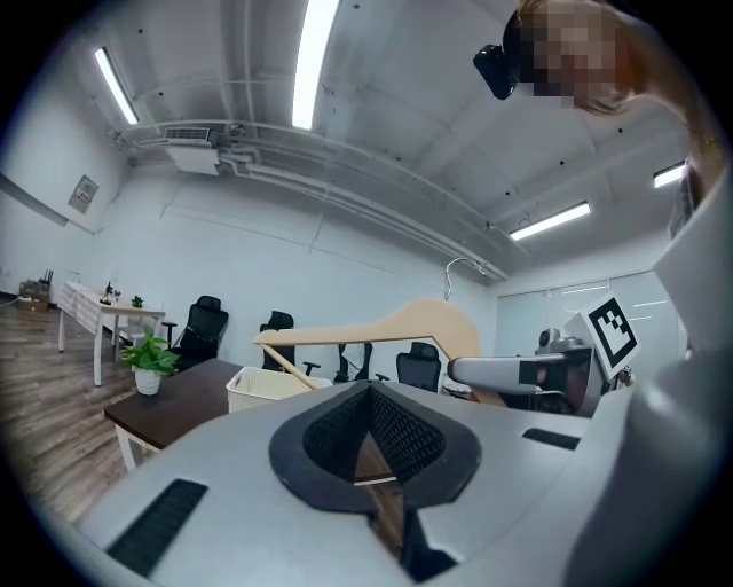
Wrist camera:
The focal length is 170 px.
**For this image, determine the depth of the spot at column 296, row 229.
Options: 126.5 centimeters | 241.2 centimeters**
241.2 centimeters

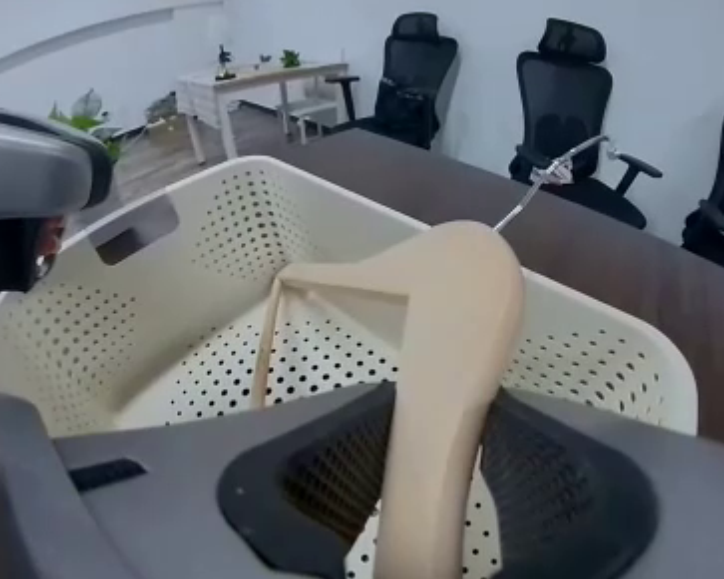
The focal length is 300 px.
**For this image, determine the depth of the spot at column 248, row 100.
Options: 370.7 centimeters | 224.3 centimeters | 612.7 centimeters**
370.7 centimeters

